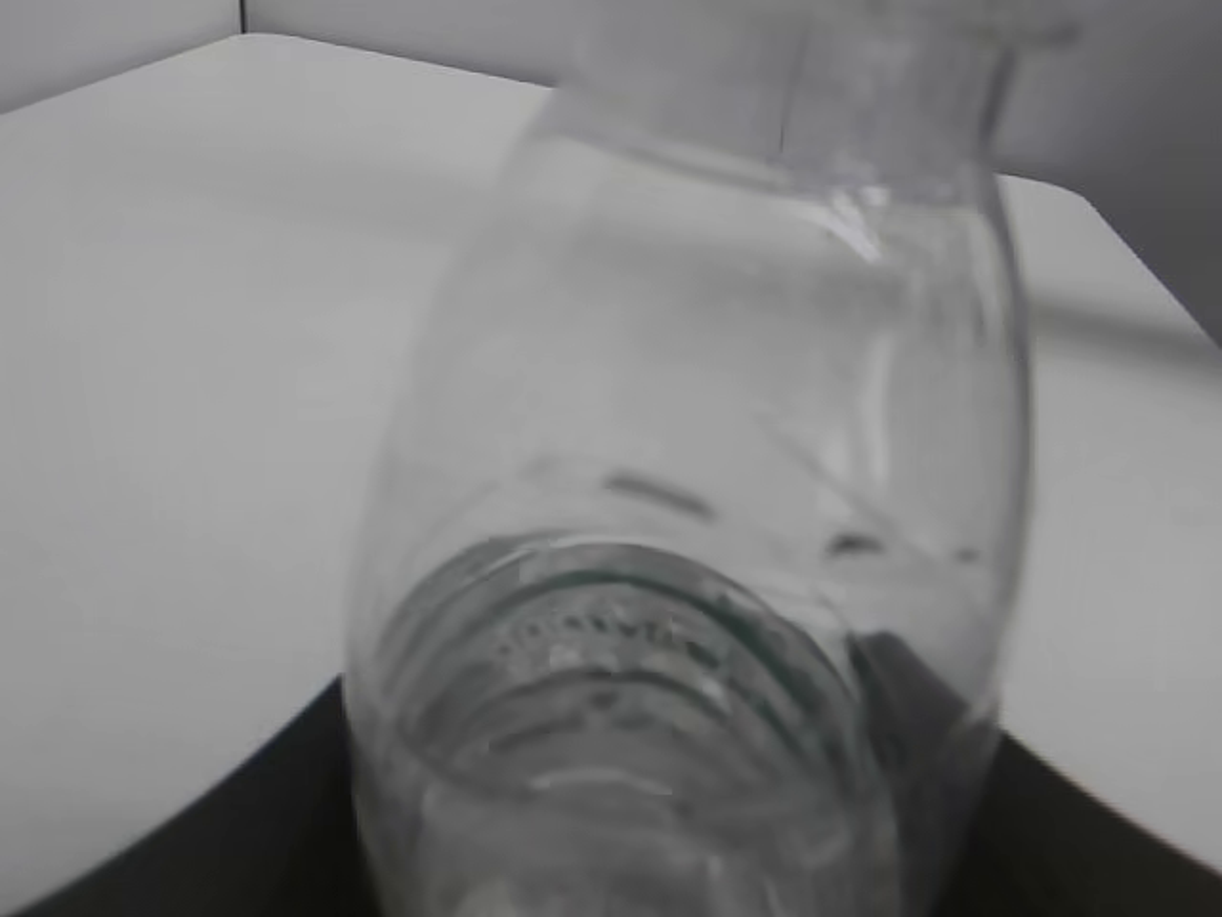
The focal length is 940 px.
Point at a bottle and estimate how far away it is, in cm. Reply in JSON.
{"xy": [705, 574], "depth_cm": 23.4}
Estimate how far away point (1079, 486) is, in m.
0.303
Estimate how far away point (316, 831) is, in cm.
8.1
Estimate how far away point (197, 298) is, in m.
0.324
